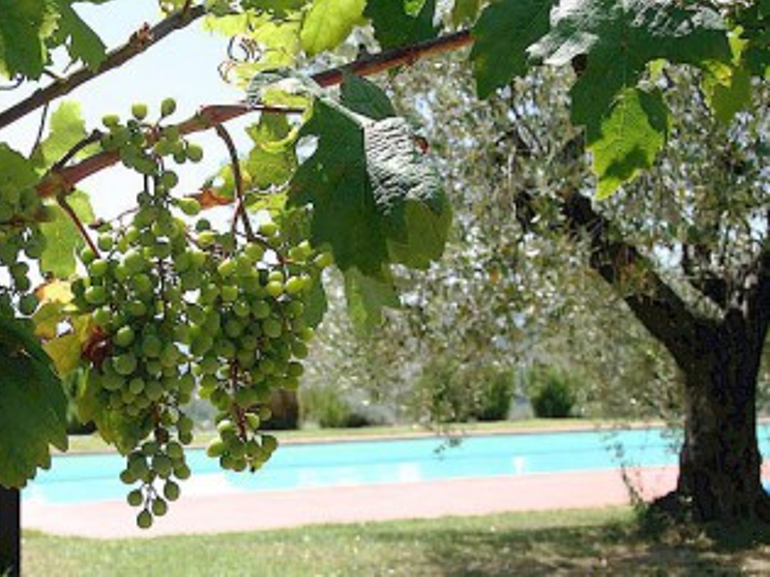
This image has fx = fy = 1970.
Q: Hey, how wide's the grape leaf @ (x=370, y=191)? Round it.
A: 0.10 meters
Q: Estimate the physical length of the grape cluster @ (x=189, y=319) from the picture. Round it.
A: 0.24 meters
